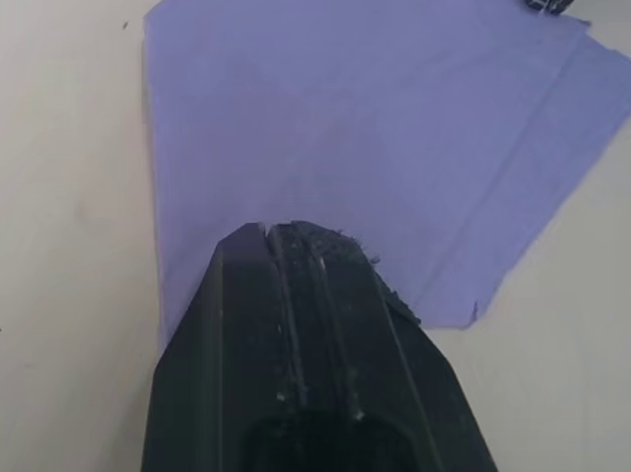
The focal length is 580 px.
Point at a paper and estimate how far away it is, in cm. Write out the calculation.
Pixel: (353, 80)
Opposite edges: (150, 14), (502, 277)
Span in pixels = √((502 - 150)² + (277 - 14)²) = 439 px
Actual span ≈ 9.0 cm
Distance from the camera = focal length · actual span / span in pixels = 580 · 9.0 / 439 = 11.9 cm
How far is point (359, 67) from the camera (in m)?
0.124
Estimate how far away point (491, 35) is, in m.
0.131
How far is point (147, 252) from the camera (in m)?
0.105
